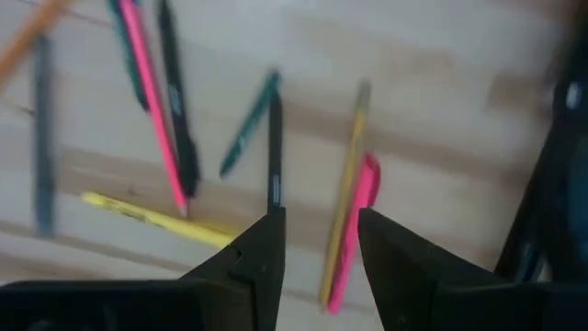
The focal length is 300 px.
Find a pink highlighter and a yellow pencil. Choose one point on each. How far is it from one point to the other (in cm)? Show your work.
Pink highlighter: pixel (368, 179), depth ≈ 23.8 cm
Yellow pencil: pixel (350, 173), depth ≈ 23.8 cm
Offset in the image plane ≈ 1.6 cm
Depth offset = 23.8 - 23.8 = 0.0 cm
Straight-line distance = √(offset in the image plane² + depth offset²) = √(1.6² + 0.0²) = 1.6 cm
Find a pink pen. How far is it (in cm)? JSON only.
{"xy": [162, 136], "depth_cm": 22.4}
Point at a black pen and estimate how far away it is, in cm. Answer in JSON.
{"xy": [186, 147], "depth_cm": 22.6}
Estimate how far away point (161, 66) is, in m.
0.219
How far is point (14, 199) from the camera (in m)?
0.233
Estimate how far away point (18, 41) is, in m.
0.212
